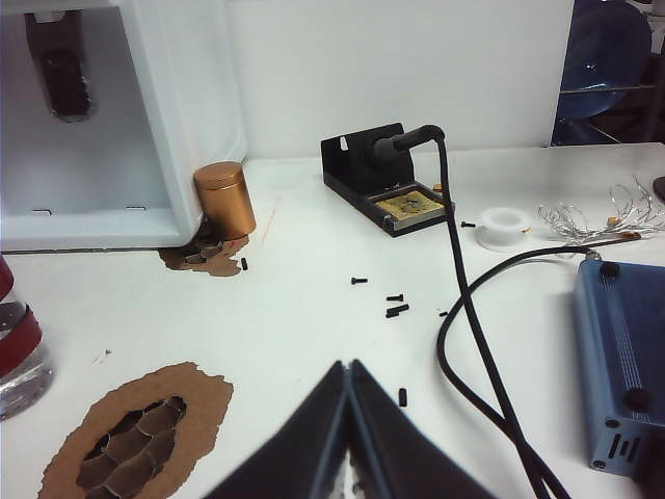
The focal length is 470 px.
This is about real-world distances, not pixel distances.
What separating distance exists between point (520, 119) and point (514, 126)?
0.012 meters

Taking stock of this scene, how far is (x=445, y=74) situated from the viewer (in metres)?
0.640

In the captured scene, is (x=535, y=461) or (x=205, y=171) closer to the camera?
(x=535, y=461)

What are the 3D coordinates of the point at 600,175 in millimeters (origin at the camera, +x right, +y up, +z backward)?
(321, 90, -583)

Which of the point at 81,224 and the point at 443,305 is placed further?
the point at 81,224

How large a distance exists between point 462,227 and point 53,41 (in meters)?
0.398

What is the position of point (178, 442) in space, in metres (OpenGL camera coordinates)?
(-0.093, -0.112, -0.275)

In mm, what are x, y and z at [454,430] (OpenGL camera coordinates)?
(67, -105, -274)

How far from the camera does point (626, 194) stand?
0.538 metres

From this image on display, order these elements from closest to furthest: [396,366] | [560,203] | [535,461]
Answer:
1. [535,461]
2. [396,366]
3. [560,203]

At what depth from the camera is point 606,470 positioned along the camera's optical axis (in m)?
0.249

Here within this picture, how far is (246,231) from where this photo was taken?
19.20 inches

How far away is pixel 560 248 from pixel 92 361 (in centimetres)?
39.6

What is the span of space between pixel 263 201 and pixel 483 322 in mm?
307

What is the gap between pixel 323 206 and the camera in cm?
54.3

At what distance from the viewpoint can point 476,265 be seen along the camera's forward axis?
1.395 feet

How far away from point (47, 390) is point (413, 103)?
0.541 meters

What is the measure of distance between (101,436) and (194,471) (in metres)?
0.068

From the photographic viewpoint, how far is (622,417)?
0.230 metres

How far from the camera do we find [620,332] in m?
0.286

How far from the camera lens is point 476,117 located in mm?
672

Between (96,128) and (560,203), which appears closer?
(96,128)

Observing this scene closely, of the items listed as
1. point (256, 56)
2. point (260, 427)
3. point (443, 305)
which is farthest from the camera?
point (256, 56)
